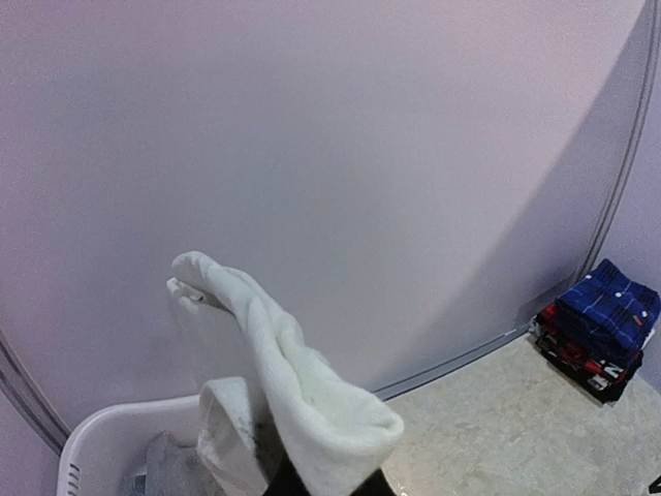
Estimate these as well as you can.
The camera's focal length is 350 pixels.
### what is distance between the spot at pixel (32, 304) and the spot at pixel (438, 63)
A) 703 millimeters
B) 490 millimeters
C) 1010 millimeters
B

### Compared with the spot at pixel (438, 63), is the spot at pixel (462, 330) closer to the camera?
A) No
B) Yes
A

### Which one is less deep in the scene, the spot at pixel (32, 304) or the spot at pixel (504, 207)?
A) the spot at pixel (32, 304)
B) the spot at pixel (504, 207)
A

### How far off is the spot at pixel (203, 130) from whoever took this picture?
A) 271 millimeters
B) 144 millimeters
A

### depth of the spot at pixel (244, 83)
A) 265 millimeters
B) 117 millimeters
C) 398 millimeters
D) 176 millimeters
A

